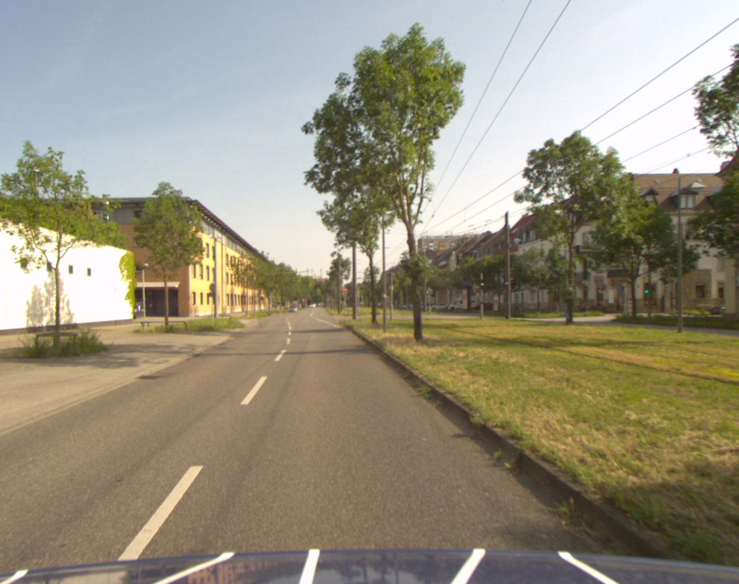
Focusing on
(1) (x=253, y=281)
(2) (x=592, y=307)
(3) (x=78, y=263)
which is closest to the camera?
(3) (x=78, y=263)

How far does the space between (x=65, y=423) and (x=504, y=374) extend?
770cm

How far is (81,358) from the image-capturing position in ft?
45.8

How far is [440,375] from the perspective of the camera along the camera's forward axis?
9492mm

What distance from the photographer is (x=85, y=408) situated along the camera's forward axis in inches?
313

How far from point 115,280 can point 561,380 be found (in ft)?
110

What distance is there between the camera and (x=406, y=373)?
1021cm

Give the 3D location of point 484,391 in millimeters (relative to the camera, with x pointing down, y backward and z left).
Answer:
(1608, -8044, -1781)

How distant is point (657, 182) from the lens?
64106 mm

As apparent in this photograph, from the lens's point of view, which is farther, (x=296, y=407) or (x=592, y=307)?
(x=592, y=307)

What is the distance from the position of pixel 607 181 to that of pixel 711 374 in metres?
18.6

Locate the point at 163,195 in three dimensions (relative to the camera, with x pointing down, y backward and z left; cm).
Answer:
(-540, -2619, 1164)

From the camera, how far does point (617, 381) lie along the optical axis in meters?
9.10

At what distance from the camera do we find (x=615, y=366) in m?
11.2

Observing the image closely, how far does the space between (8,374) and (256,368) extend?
5997 millimetres

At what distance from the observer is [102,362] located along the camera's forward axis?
13472 mm

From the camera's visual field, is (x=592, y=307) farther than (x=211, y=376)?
Yes

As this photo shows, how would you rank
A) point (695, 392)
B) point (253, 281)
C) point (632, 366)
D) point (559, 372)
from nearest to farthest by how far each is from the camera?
point (695, 392) → point (559, 372) → point (632, 366) → point (253, 281)

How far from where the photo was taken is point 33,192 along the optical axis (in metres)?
13.8

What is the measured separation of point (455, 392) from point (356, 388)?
2.13 meters

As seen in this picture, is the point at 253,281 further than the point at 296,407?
Yes

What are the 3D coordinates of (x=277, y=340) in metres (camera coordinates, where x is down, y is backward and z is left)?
(2.24, -21.89, 4.36)

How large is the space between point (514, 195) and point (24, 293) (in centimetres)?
2821
